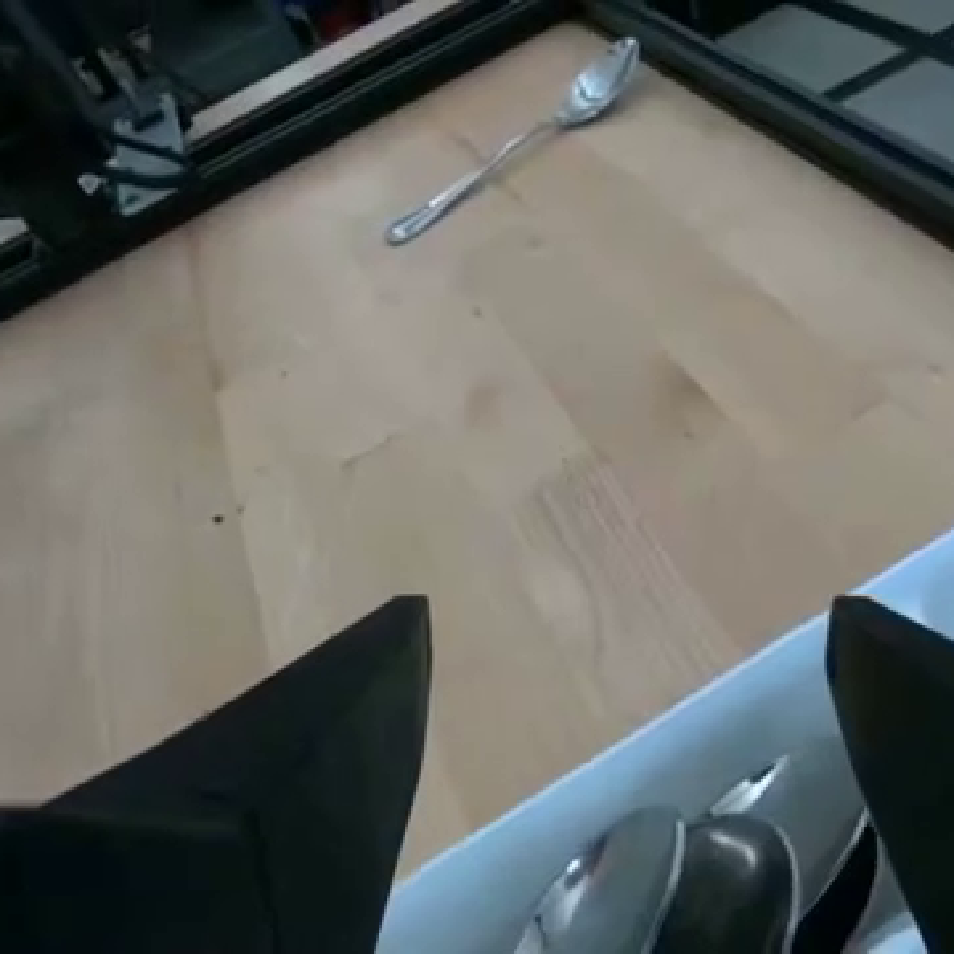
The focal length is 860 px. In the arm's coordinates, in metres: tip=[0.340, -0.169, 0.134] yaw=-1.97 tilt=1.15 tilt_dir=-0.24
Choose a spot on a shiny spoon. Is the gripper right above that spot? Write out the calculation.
Shiny spoon: at (735, 902)
Spot straight below the gripper: (750, 867)
Gap right in the image ≈ -0.004 m
Gap up in the image ≈ -0.006 m
Image right, in the arm's axes = (cos(yaw), sin(yaw)) = (cos(-1.97), sin(-1.97)) = (-0.389, -0.921)
Image up, in the arm's axes = (-sin(yaw), cos(yaw)) = (0.921, -0.389)
Move = gap right × image right + gap up × image up = -0.004 × (-0.389, -0.921) + (-0.006) × (0.921, -0.389) = (-0.004, 0.006) m
Target = tip + move = (0.340, -0.169) + (-0.004, 0.006) = (0.336, -0.163) m
Length of the move = √((-0.004)² + 0.006²) = 0.007 m
Lined up (within 0.02 m)? 0.007 < 0.02, so yes
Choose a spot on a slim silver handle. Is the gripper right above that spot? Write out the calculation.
Slim silver handle: at (404, 229)
Spot straight below the gripper: (750, 867)
Gap right in the image ≈ -0.142 m
Gap up in the image ≈ 0.370 m
Image right, in the arm's axes = (cos(yaw), sin(yaw)) = (cos(-1.97), sin(-1.97)) = (-0.389, -0.921)
Image up, in the arm's axes = (-sin(yaw), cos(yaw)) = (0.921, -0.389)
Move = gap right × image right + gap up × image up = -0.142 × (-0.389, -0.921) + 0.370 × (0.921, -0.389) = (0.396, -0.013) m
Target = tip + move = (0.340, -0.169) + (0.396, -0.013) = (0.736, -0.182) m
Length of the move = √(0.396² + (-0.013)²) = 0.396 m
Lined up (within 0.02 m)? 0.396 ≥ 0.02, so no
